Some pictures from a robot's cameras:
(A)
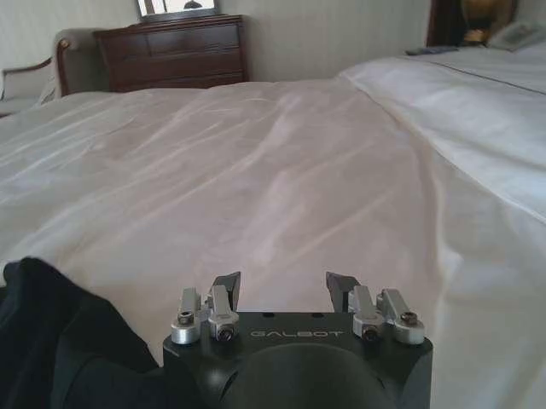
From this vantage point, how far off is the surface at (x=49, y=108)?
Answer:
About 109.7 cm
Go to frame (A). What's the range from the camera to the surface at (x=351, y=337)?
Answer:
About 12.6 cm
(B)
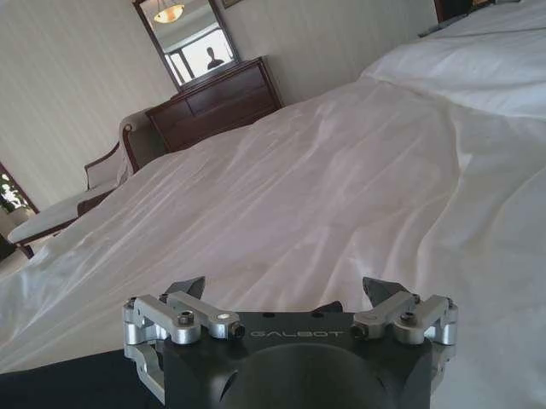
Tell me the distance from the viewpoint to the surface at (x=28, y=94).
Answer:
About 348.4 cm
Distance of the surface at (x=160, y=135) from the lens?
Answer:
About 311.5 cm
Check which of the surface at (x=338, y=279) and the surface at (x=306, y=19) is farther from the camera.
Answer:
The surface at (x=306, y=19)
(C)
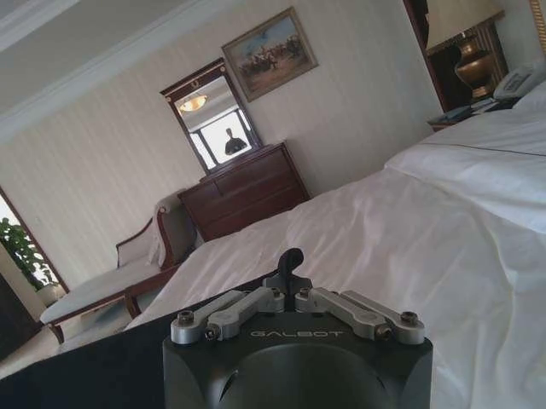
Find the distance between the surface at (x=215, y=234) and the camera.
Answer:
About 333.8 cm
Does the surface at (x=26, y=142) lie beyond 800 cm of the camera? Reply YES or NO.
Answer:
NO
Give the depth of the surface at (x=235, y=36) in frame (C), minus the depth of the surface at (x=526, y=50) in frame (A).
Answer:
221.4 cm
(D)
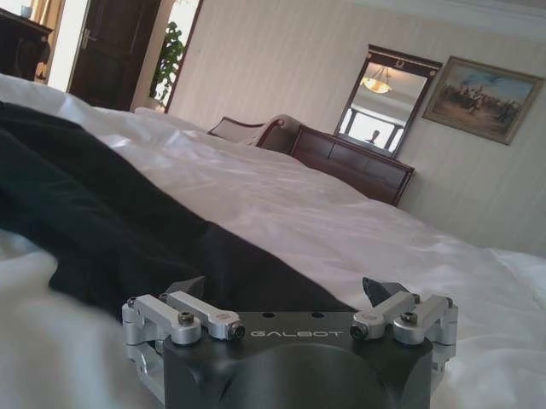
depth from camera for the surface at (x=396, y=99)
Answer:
About 335.6 cm
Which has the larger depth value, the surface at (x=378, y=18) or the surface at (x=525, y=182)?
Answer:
The surface at (x=378, y=18)
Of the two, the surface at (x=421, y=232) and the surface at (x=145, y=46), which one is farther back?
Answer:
The surface at (x=145, y=46)
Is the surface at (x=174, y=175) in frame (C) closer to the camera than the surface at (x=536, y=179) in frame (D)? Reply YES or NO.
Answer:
NO
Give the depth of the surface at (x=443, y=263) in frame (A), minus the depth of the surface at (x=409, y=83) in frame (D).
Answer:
-299.2 cm
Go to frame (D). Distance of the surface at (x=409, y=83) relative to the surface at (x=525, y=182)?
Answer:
About 140.1 cm
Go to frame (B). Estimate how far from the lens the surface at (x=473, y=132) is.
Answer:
About 51.3 cm
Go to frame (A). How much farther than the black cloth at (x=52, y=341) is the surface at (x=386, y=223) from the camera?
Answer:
About 11.9 cm
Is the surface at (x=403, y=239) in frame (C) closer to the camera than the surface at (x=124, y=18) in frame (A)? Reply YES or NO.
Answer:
YES
